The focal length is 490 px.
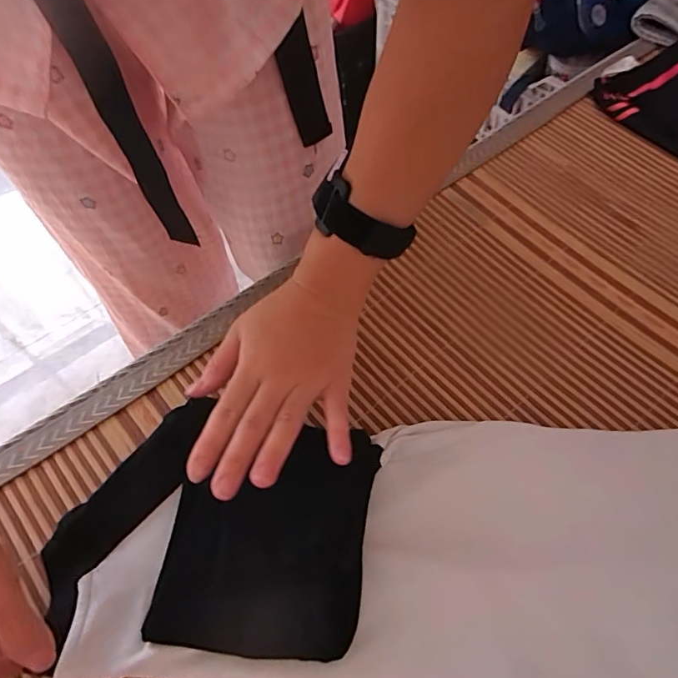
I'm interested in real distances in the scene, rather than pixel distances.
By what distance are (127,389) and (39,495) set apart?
0.313 ft

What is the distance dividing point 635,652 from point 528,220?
386 mm

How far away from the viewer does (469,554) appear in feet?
1.021

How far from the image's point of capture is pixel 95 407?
40.6cm

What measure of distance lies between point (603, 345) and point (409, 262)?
0.189 m

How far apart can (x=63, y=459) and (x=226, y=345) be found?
158 mm

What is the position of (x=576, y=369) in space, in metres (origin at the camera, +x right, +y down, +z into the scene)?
(0.201, 0.026, 0.398)

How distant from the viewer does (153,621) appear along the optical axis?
307 millimetres

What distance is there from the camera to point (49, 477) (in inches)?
14.83

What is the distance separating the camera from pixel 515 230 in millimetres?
487

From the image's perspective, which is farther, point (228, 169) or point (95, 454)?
point (228, 169)

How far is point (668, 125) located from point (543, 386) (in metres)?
0.407

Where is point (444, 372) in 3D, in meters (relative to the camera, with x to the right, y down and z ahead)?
(0.090, 0.029, 0.405)

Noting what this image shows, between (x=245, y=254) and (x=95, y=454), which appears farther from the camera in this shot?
(x=245, y=254)

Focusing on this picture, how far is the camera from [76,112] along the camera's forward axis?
43.2cm

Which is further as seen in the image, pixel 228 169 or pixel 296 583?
pixel 228 169

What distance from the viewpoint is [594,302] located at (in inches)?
17.04

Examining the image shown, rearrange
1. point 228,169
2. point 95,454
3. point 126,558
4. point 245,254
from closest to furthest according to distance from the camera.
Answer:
point 126,558
point 95,454
point 228,169
point 245,254

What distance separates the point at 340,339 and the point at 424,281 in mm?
150

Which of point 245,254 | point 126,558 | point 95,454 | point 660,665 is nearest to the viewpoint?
point 660,665

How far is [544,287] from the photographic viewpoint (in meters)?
0.452

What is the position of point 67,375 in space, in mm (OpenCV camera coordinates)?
(-524, 76, 1014)

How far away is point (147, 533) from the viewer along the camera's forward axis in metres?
0.338
